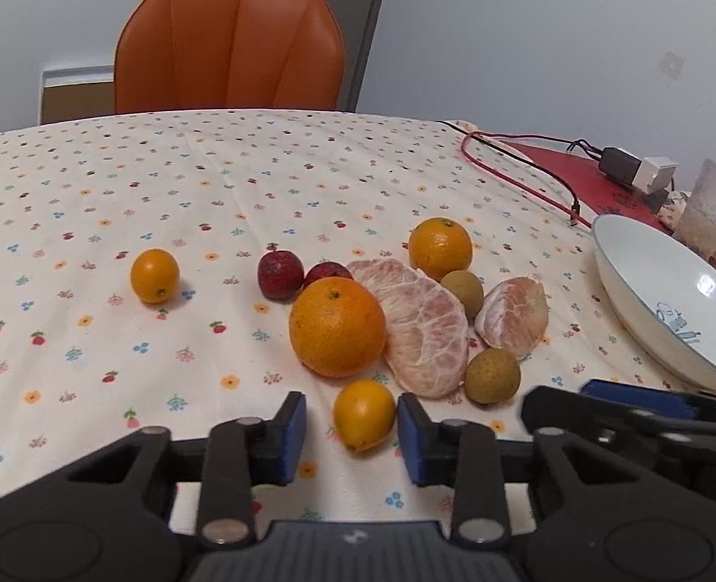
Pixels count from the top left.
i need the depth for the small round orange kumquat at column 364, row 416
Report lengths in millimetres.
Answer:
About 156 millimetres from the camera.
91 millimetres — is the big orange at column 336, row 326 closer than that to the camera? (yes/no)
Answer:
no
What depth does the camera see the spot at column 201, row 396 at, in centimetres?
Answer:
That's 17 centimetres.
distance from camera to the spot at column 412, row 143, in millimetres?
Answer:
I'd say 467 millimetres.
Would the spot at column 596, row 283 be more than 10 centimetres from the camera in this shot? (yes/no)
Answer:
yes
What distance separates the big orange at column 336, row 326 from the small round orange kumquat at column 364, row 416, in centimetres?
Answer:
~4 centimetres
